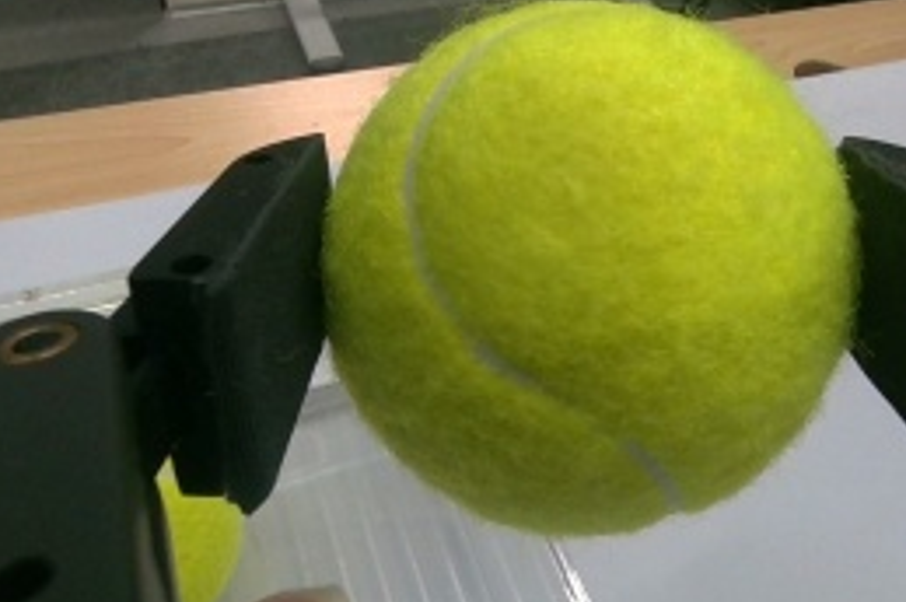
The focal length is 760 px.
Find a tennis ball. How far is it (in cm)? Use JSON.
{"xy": [589, 267], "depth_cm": 8.4}
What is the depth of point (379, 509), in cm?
24.6
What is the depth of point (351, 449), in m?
0.26
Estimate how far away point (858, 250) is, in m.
0.10
